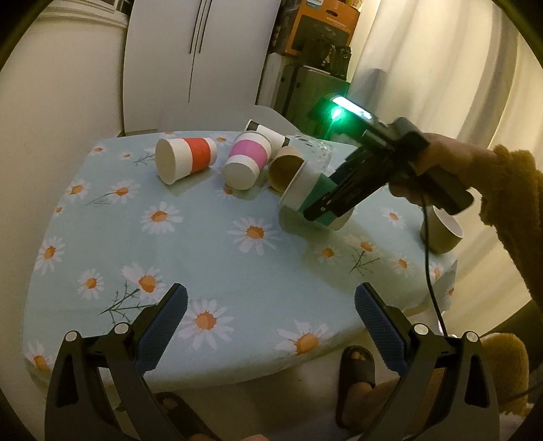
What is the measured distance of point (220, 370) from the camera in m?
0.153

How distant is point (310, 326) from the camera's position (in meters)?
0.200

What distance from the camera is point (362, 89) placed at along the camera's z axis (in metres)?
0.913

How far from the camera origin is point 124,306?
6.37 inches

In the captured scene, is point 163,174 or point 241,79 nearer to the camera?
point 163,174

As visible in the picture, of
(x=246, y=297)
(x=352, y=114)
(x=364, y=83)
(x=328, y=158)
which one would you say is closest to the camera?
(x=352, y=114)

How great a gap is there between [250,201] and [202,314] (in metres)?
0.187

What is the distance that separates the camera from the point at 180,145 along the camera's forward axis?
273mm

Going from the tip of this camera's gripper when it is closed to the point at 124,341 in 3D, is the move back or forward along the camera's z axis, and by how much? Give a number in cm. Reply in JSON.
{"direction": "back", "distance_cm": 7.4}

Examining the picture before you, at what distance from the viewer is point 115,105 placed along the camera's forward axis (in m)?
0.933

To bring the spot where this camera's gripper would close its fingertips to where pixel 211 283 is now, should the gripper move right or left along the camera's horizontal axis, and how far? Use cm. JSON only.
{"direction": "left", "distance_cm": 6.5}

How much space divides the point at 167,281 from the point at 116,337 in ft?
0.491

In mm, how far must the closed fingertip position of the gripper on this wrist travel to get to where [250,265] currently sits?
112

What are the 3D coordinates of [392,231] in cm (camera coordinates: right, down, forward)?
(22.6, 0.7, 35.4)

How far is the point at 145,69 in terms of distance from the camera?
2.925ft

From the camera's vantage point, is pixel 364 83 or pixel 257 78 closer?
pixel 364 83

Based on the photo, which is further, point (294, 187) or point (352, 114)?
point (294, 187)

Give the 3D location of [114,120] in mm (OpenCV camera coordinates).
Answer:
(-1076, -723, 972)

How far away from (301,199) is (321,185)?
0.034 m

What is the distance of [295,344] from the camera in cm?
18.3

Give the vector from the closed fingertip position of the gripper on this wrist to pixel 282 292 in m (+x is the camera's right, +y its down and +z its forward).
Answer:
(0.010, 0.036, 0.092)

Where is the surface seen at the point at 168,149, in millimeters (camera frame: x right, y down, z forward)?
(-154, -114, 265)

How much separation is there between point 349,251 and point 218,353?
22.0 cm

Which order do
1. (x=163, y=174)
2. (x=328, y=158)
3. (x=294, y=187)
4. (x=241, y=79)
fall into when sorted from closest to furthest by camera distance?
(x=294, y=187)
(x=163, y=174)
(x=328, y=158)
(x=241, y=79)

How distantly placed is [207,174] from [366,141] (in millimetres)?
263

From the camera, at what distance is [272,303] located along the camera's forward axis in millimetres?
211

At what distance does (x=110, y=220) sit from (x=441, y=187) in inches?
16.57
